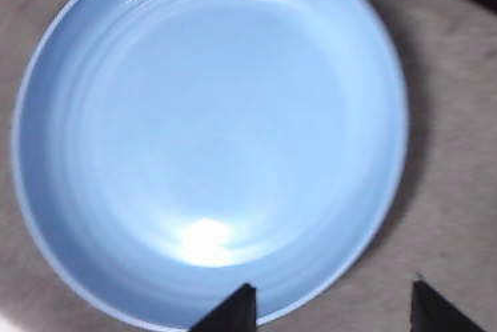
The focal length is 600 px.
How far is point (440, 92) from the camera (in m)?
0.316
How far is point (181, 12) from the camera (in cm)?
33.5
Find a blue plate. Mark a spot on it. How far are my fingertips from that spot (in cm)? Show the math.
Where the fingertips would meet: at (335, 303), depth ≈ 12.3 cm
Blue plate: at (207, 128), depth ≈ 32.4 cm
Ahead = object depth − fingertip depth = 32.4 − 12.3 = 20.1 cm
Right of the fingertips ≈ -6.8 cm
Down from the fingertips ≈ -4.6 cm
Distance = √(ahead² + right² + down²) = √(20.1² + (-6.8)² + (-4.6)²) = 21.7 cm
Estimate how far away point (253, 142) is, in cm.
32.0
